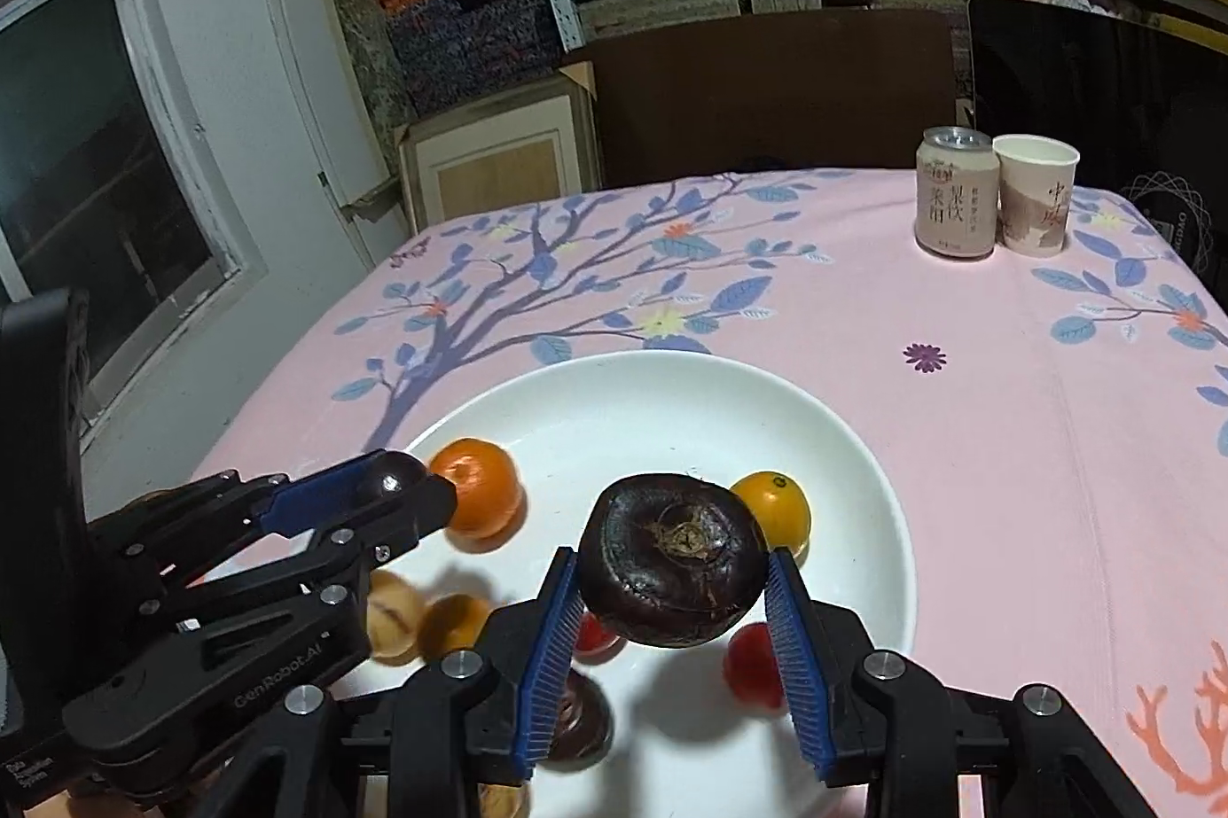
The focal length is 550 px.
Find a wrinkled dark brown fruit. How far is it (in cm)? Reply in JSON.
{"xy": [672, 574], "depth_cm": 11.0}
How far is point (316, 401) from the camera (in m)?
0.397
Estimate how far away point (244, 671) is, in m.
0.074
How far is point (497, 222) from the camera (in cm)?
59.4
